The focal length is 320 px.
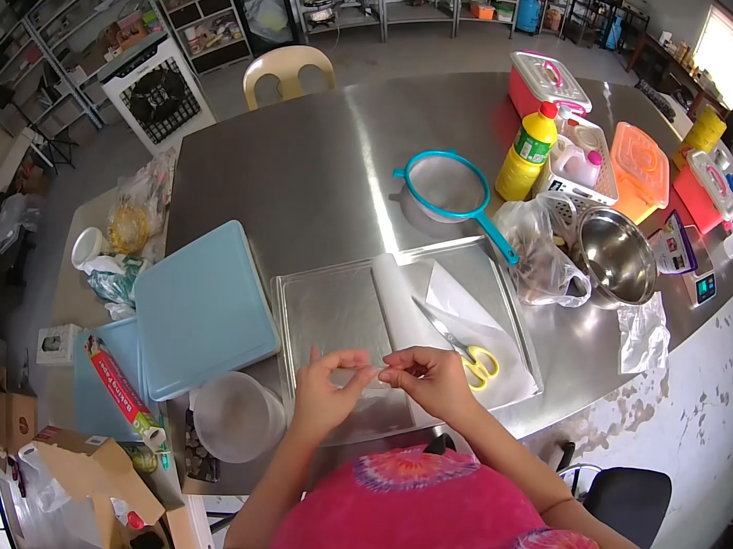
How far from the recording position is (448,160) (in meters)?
0.638

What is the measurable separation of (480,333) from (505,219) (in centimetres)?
22.7

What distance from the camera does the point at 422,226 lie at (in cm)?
69.9

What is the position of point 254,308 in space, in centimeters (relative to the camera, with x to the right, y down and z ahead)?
(-19.4, 5.9, 52.8)

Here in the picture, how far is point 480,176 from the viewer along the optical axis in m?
0.620

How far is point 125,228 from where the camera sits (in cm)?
68.4

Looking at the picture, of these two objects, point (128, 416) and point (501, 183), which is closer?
point (128, 416)

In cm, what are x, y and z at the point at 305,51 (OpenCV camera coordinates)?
(-23.0, -90.1, 103.7)

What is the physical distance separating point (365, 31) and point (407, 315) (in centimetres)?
277.1

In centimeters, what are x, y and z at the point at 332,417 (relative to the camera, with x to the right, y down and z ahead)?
(-3.5, 15.3, 31.6)

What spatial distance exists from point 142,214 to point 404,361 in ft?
2.552

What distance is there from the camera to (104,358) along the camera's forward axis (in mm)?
526

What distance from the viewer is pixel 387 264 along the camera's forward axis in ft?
1.904

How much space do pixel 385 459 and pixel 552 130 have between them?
1.946 feet

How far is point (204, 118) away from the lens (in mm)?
1419

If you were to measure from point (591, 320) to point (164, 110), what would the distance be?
198.8cm

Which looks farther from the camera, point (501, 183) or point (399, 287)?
point (501, 183)

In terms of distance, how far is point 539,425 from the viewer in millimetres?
469

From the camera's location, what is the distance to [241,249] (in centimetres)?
57.5

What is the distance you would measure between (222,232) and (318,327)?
0.272 m

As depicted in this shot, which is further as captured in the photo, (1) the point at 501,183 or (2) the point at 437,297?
(1) the point at 501,183
